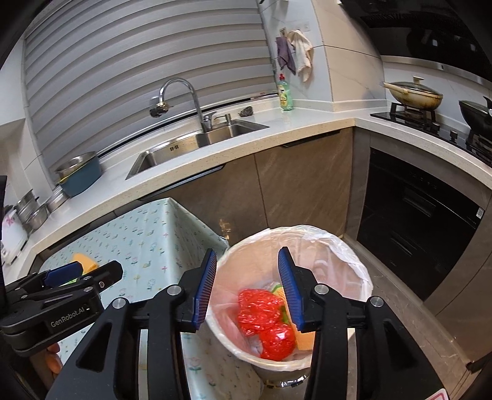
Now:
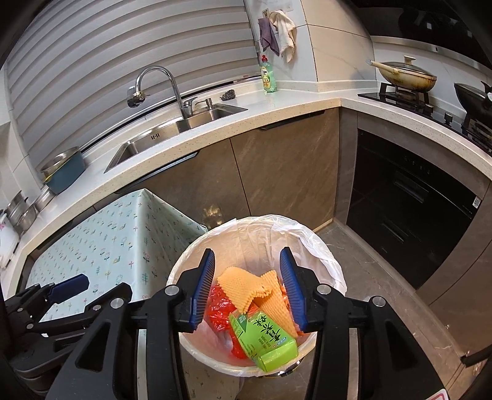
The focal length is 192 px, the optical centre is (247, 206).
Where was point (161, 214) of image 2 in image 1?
[186, 223]
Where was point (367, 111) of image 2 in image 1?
[378, 131]
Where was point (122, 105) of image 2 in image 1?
[142, 114]
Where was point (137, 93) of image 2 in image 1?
[160, 103]
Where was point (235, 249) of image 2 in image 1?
[265, 257]
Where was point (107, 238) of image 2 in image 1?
[132, 242]
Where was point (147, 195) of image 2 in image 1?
[173, 204]
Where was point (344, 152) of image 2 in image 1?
[356, 169]
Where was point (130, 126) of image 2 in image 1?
[149, 136]
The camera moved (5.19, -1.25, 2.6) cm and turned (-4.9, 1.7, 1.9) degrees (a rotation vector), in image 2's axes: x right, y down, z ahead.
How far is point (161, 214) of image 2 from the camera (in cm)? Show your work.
In image 1: (186, 223)
Lens distortion: too large to triangulate
Depth ≈ 52.6 cm
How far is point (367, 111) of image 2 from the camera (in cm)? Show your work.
In image 1: (378, 131)
Lens distortion: too large to triangulate
Depth ≈ 54.0 cm
